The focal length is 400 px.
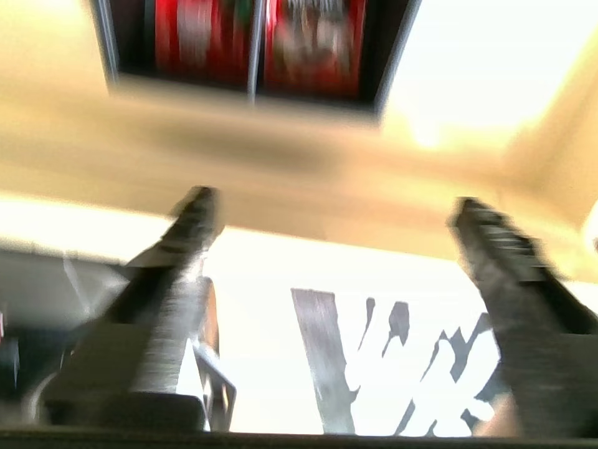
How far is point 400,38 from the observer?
228 mm

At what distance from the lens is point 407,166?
329 mm

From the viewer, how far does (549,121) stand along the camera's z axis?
31.0cm

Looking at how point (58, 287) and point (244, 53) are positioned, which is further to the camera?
point (58, 287)

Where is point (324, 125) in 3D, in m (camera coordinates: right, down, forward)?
(0.020, -0.077, 0.308)

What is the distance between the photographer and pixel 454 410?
87.8 cm

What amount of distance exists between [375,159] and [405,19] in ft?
0.401

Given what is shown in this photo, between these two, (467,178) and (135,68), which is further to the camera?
(467,178)

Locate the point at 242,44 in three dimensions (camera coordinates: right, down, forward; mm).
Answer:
(-38, -120, 264)

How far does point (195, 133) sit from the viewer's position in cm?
30.6

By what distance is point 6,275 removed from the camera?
42.3cm

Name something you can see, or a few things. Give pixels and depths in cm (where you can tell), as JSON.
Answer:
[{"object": "drawer floor", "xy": [25, 125]}, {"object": "box", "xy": [253, 45], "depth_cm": 25.8}]

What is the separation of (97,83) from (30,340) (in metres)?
0.329

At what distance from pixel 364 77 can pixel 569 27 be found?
0.148 m

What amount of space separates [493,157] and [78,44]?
1.069ft

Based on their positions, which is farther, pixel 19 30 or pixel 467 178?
pixel 467 178

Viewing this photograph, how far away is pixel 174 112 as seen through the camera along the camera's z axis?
0.972 feet

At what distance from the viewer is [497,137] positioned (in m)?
0.320
